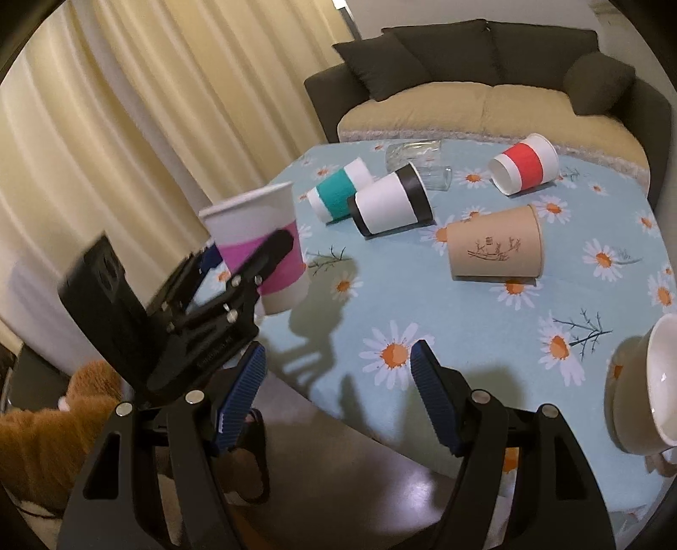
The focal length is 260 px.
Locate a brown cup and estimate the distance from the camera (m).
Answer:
(496, 249), 0.188 m

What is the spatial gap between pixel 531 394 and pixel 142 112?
1070mm

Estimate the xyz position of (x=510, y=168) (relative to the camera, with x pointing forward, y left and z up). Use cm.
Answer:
(25.3, -21.3, 13.3)

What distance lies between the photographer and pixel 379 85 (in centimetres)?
84.1

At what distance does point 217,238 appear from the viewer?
0.162m

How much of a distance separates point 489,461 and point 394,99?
108.5cm

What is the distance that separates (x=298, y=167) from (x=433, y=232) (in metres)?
0.416

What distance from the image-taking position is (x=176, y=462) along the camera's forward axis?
0.138 ft

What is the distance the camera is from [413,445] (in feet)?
0.526

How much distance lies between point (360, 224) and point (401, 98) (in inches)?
32.85

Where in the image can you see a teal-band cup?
[337,196]

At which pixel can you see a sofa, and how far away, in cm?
(488,84), 77.1 cm

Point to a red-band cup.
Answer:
(524,169)

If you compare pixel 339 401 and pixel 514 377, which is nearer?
pixel 514 377

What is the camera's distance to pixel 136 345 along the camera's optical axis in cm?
11.3

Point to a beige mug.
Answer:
(649,390)

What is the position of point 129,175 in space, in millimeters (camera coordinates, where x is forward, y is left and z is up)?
(597, 676, 330)

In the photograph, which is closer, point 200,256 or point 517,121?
point 200,256

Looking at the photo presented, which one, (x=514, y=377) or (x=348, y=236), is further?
(x=348, y=236)

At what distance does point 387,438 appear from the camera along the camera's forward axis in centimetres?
17.3

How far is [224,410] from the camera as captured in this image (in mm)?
65

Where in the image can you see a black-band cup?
(392, 205)

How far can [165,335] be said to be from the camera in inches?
6.11
